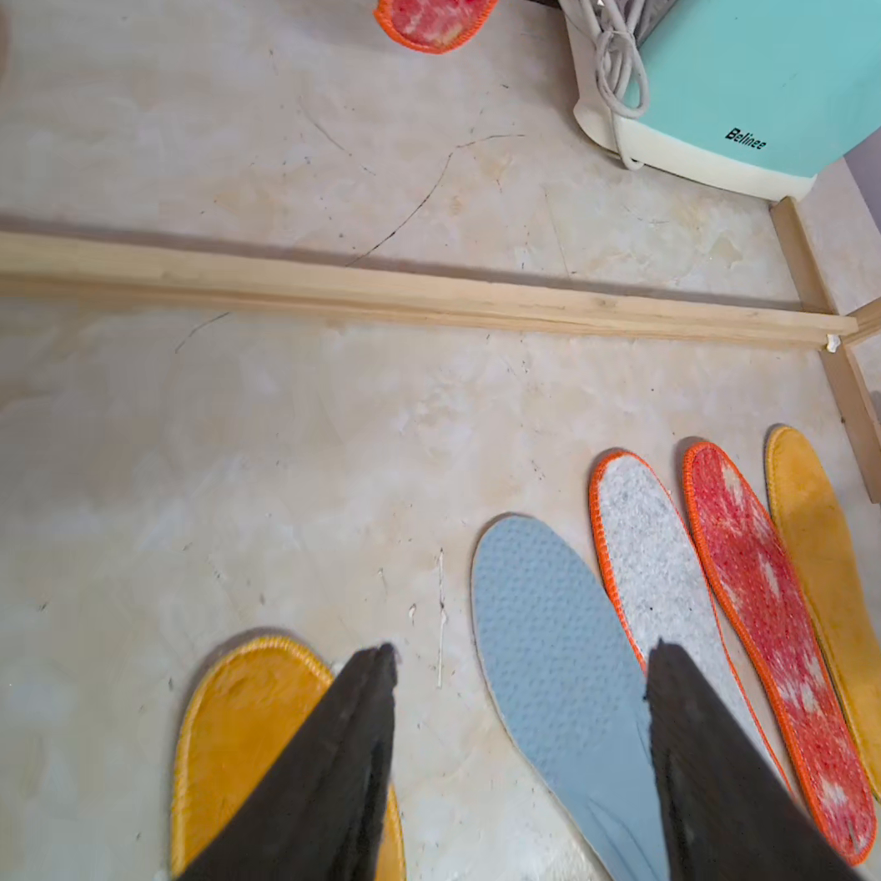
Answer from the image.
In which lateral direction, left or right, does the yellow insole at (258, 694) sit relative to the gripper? left
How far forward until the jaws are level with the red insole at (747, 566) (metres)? 0.214
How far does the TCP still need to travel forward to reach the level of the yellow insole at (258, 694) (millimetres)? 83
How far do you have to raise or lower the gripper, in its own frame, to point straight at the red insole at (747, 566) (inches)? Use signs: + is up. -7.7
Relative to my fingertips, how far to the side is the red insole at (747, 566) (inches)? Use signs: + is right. +6.2
